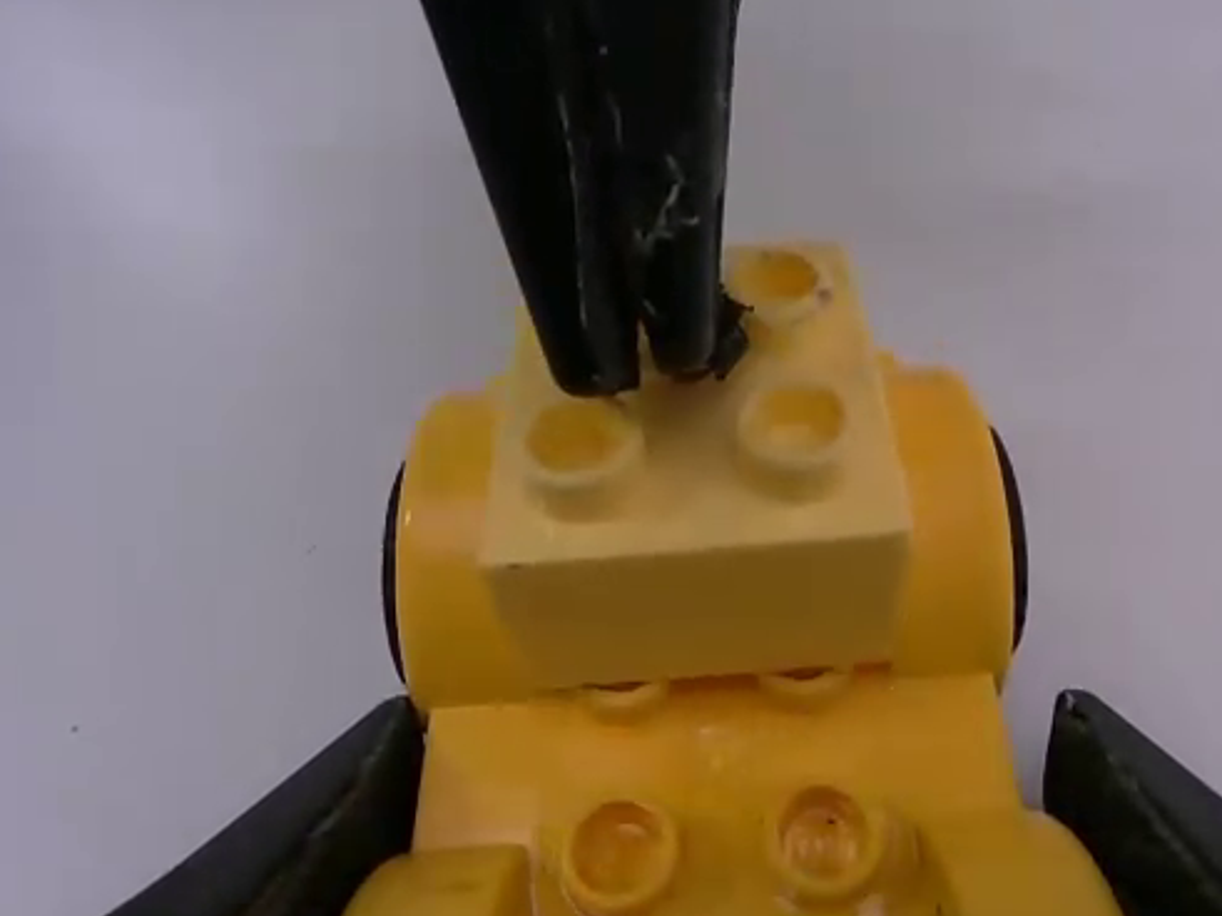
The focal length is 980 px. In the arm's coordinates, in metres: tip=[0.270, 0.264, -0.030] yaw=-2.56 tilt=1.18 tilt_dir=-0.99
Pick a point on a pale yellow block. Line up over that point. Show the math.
Pale yellow block: at (698, 536)
Where the gripper would land: (744, 755)
Offset right in the image ≈ -0.003 m
Offset up in the image ≈ 0.005 m
Image right, in the arm's axes = (cos(yaw), sin(yaw)) = (cos(-2.56), sin(-2.56)) = (-0.836, -0.549)
Image up, in the arm's axes = (-sin(yaw), cos(yaw)) = (0.549, -0.836)
Move = offset right * image right + offset up * image up = -0.003 * (-0.836, -0.549) + 0.005 * (0.549, -0.836) = (0.005, -0.003) m
Target = tip + move = (0.270, 0.264) + (0.005, -0.003) = (0.275, 0.261) m
Length of the move = sqrt(0.005^2 + (-0.003)^2) = 0.006 m
Lined up already (within 0.02 m)? 0.006 < 0.02, so yes
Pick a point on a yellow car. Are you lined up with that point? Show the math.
Yellow car: at (708, 745)
Where the gripper would land: (744, 755)
Offset right in the image ≈ -0.002 m
Offset up in the image ≈ -0.003 m
Image right, in the arm's axes = (cos(yaw), sin(yaw)) = (cos(-2.56), sin(-2.56)) = (-0.836, -0.549)
Image up, in the arm's axes = (-sin(yaw), cos(yaw)) = (0.549, -0.836)
Move = offset right * image right + offset up * image up = -0.002 * (-0.836, -0.549) + (-0.003) * (0.549, -0.836) = (0.000, 0.004) m
Target = tip + move = (0.270, 0.264) + (0.000, 0.004) = (0.270, 0.268) m
Length of the move = sqrt(0.000^2 + 0.004^2) = 0.004 m
Lined up (within 0.02 m)? 0.004 < 0.02, so yes
